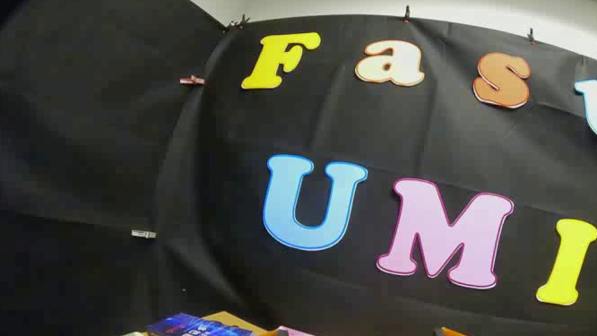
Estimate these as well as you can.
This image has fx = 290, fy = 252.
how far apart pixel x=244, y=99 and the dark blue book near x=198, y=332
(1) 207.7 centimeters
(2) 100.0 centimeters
(2) 100.0 centimeters
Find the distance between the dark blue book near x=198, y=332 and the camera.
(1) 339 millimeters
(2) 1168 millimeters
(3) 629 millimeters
(3) 629 millimeters
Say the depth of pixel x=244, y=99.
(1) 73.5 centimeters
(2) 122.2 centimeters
(2) 122.2 centimeters
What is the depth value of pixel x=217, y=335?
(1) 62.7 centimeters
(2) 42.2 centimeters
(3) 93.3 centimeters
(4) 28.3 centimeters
(1) 62.7 centimeters
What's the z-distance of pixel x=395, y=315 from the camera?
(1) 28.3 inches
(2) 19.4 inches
(1) 28.3 inches
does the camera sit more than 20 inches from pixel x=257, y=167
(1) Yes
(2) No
(1) Yes
